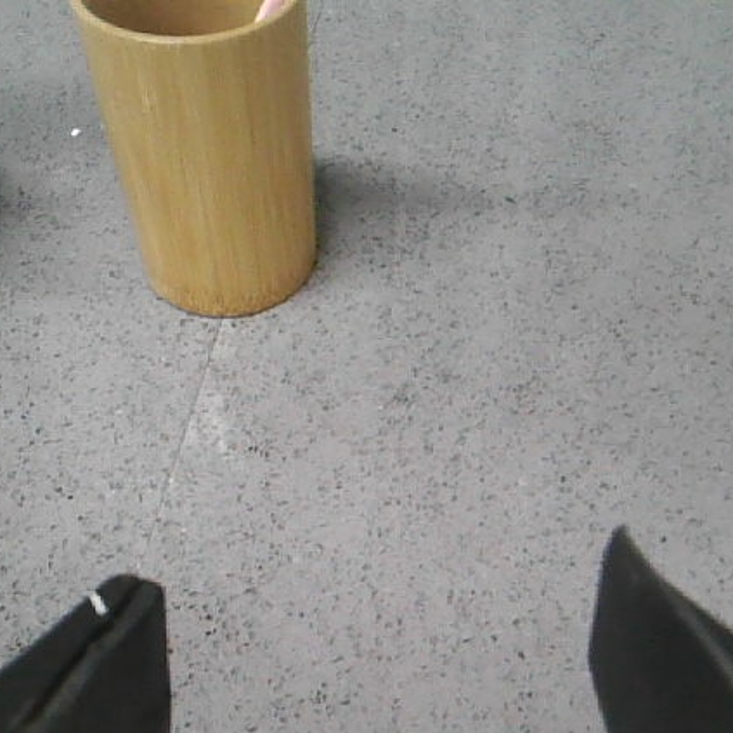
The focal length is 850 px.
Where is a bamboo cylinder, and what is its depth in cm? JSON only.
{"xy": [200, 85], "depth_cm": 28.4}
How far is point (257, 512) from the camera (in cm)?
32.1
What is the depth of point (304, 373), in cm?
36.0
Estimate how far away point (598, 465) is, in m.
0.332
